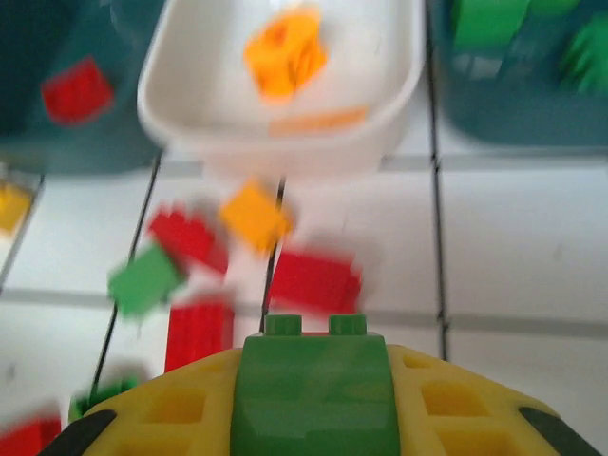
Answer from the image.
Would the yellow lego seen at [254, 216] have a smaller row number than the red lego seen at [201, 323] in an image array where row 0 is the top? yes
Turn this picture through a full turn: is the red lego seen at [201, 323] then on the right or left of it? left
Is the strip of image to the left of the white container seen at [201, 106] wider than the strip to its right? no
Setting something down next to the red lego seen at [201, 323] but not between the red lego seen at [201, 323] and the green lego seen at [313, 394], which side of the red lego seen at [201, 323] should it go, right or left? left
